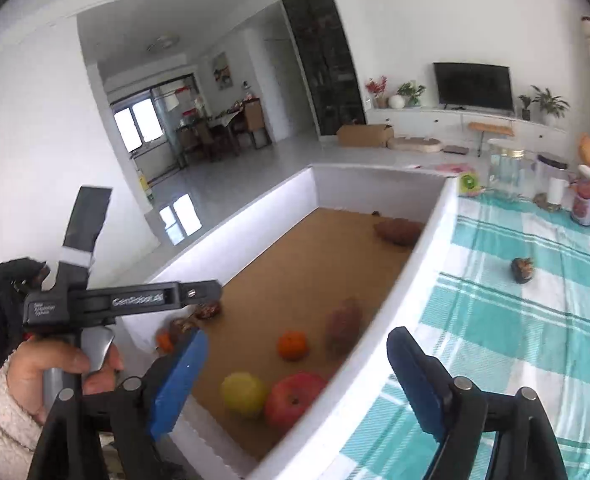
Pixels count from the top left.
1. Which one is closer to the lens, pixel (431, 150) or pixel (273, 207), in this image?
pixel (273, 207)
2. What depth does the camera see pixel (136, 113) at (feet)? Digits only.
12.8
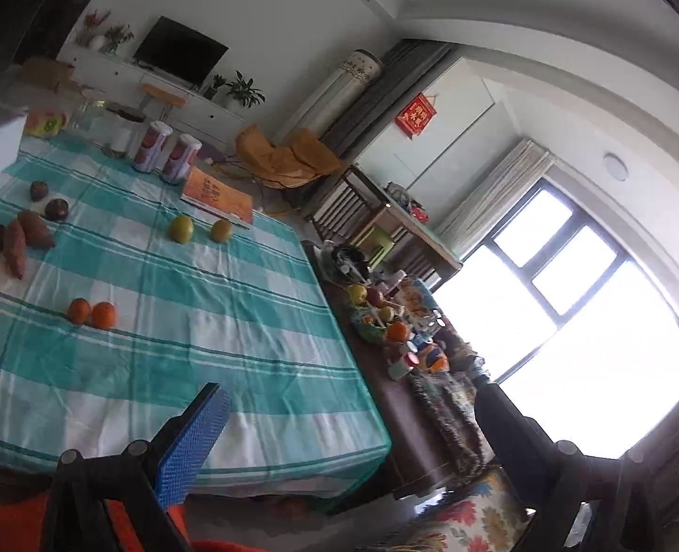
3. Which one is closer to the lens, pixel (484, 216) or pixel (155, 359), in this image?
pixel (155, 359)
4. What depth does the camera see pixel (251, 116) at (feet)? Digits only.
8.5
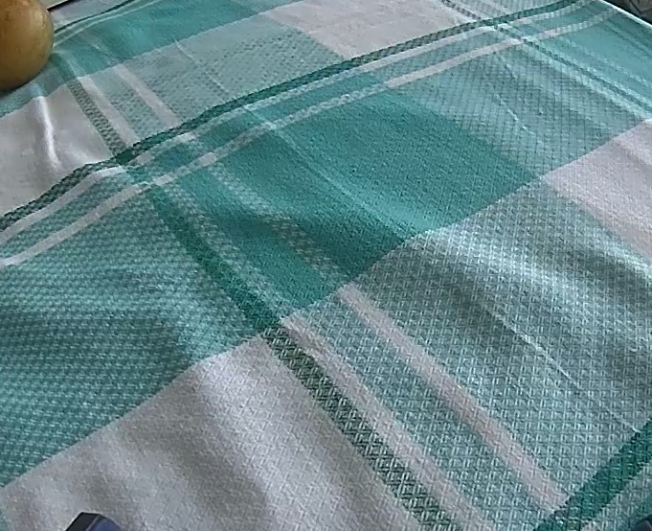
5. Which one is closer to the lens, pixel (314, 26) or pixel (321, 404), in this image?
pixel (321, 404)
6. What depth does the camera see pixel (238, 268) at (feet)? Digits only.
0.5
